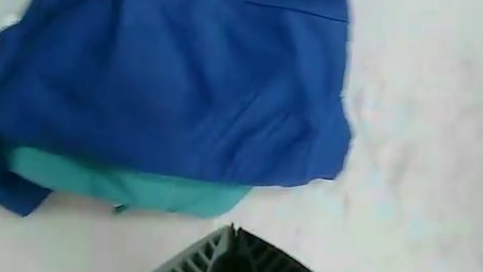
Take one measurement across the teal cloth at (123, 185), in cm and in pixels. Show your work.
True size ~ 13.5 cm
Edges: (9, 165), (235, 205)
Size in the image = sqrt((235 - 9)**2 + (205 - 165)**2) = 230 px
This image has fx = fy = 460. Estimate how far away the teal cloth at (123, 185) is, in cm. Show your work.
Depth = focal length * true size / size in the image = 460 * 13.5 / 230 = 27.0 cm
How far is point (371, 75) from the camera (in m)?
0.30
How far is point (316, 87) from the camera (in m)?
0.28
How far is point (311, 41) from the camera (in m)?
0.28
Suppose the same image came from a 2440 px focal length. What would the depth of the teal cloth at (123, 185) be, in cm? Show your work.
Depth = focal length * true size / size in the image = 2440 * 13.5 / 230 = 143.2 cm
